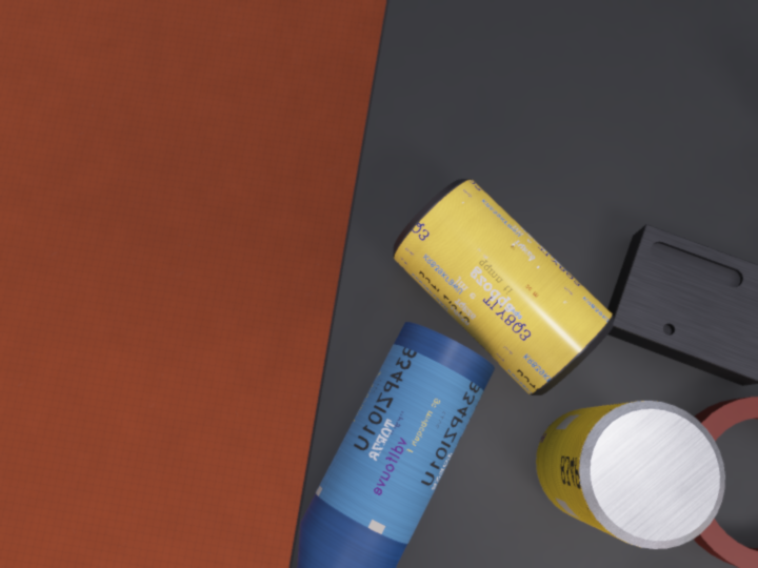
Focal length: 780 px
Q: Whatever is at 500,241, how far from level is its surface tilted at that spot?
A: 20°
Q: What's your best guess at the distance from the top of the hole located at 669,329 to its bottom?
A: 0.7 cm
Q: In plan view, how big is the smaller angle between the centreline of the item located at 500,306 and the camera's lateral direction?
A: 46°
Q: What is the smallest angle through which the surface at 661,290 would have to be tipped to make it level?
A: 0°
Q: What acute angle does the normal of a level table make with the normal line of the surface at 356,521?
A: 4°
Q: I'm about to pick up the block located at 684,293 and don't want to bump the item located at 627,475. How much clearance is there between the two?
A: 4.5 cm
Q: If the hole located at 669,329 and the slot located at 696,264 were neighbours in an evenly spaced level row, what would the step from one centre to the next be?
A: 4.4 cm
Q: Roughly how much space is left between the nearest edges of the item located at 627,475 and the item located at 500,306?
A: 1.9 cm
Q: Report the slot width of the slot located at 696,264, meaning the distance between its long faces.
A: 1.1 cm
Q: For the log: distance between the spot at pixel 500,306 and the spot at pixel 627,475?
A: 11.6 cm
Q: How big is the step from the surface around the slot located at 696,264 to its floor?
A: 0.4 cm
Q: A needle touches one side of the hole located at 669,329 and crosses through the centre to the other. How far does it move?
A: 0.7 cm
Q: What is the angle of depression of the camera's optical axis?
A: 79°
